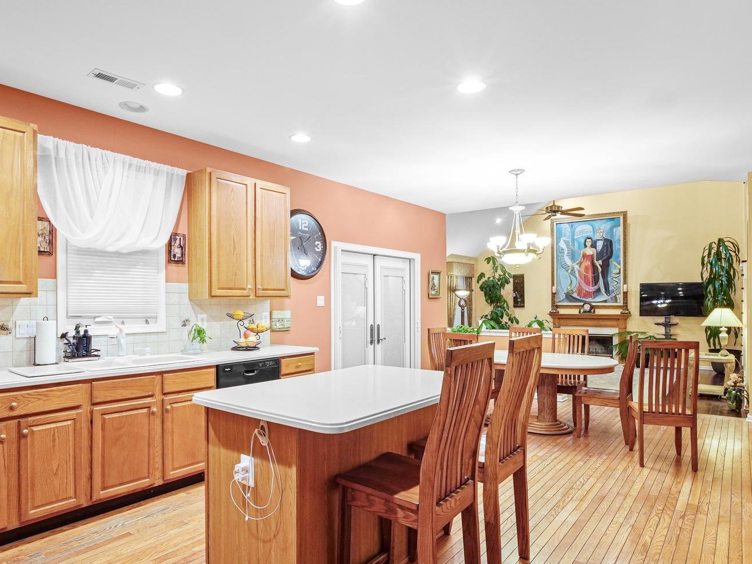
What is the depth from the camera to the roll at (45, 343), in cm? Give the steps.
Edge pixels: (45, 317), (45, 364)
Actual size across the line of sight: about 31.9 cm
Size in the image = 364 - 317 = 47 px
Focal length: about 430 px
Distance = focal length * actual size / size in the image = 430 * 31.9 / 47 = 291.9 cm
